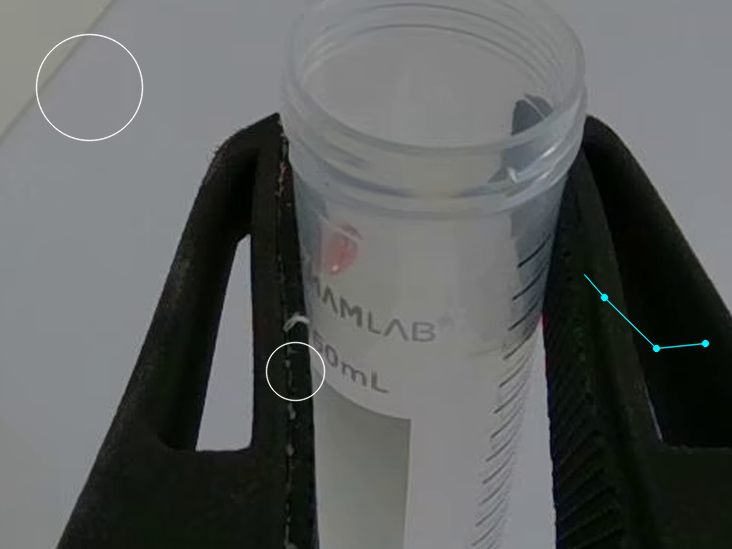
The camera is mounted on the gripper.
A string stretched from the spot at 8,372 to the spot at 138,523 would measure 24.8 centimeters.
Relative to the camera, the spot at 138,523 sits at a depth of 10.5 centimeters.
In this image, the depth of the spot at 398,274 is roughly 15.1 centimeters.
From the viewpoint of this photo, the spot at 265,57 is 36.6 centimeters away.
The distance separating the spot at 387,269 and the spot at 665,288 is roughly 4.0 centimeters.
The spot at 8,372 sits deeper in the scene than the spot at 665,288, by 19.7 centimeters.
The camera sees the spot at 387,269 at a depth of 15.1 centimeters.
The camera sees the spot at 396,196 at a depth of 14.1 centimeters.
